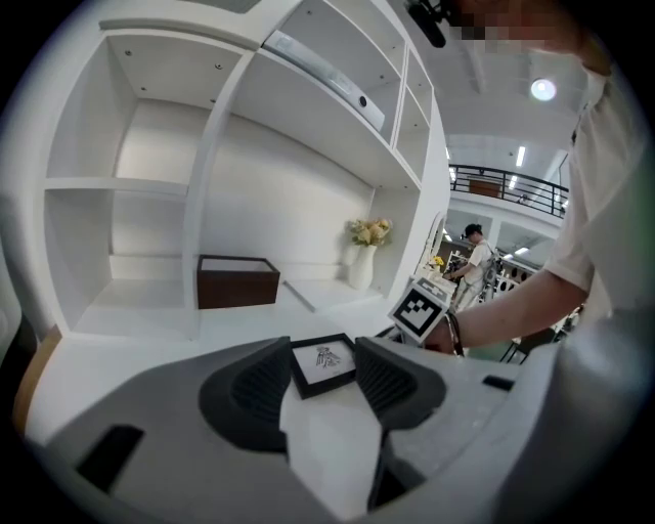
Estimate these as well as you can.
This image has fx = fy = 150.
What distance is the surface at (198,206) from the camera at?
17.1 centimetres
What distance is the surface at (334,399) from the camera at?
18.9 centimetres
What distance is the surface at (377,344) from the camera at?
9.6 centimetres
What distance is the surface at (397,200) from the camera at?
64.0 centimetres
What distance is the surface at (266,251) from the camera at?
49.8 centimetres
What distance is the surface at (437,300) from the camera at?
18.1 centimetres
